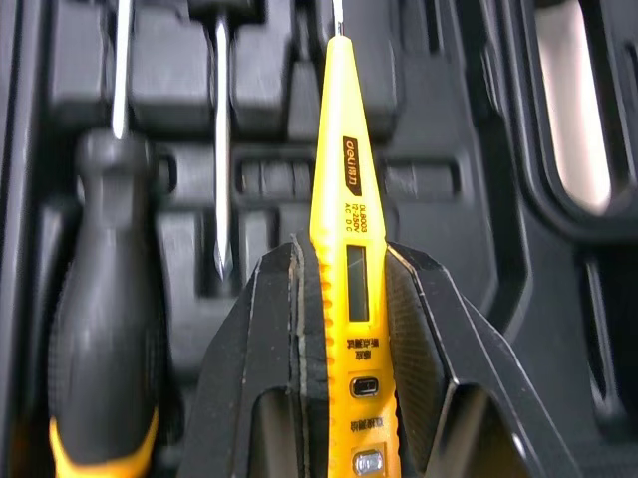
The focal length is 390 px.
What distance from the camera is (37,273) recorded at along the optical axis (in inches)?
3.71

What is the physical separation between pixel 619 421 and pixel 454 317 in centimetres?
10.6

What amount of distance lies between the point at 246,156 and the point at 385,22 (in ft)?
0.19

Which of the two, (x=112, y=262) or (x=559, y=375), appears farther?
(x=559, y=375)

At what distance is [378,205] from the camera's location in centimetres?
9.8

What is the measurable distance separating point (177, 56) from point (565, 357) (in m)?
0.15

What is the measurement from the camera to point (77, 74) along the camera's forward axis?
103 millimetres

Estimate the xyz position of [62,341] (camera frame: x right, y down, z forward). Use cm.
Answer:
(-6.0, 2.4, 9.0)

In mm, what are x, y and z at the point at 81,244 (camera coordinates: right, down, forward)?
(-59, 2, 97)

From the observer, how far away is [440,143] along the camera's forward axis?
0.13 metres

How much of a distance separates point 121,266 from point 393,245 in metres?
0.07

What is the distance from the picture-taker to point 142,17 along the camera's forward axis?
0.353 feet

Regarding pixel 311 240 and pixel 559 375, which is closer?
pixel 311 240

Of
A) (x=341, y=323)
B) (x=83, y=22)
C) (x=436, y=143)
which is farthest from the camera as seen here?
(x=436, y=143)

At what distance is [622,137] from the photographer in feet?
0.42

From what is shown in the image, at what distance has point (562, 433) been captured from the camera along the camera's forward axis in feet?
0.40

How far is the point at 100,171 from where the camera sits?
98mm

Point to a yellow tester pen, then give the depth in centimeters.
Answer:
[344, 179], 9.6 centimeters
